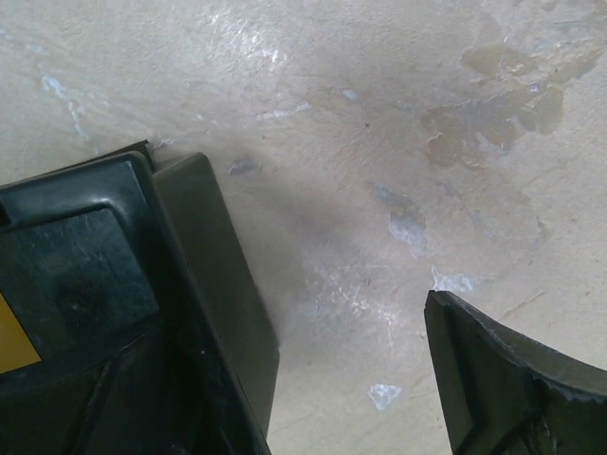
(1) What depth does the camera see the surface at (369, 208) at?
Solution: About 6.8in.
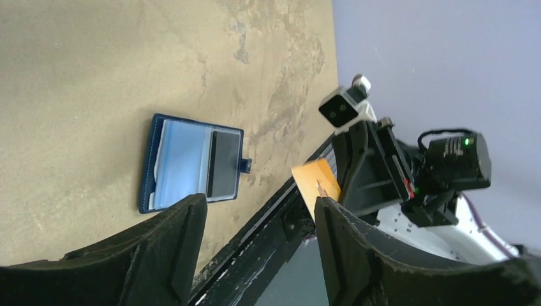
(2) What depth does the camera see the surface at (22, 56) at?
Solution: About 7.8in.
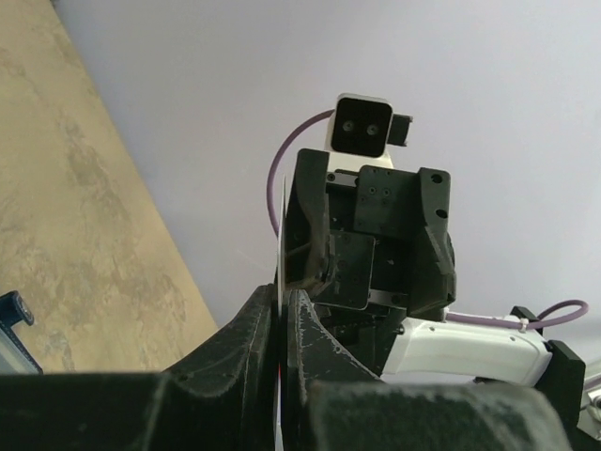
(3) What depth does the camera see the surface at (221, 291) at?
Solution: About 28.6in.
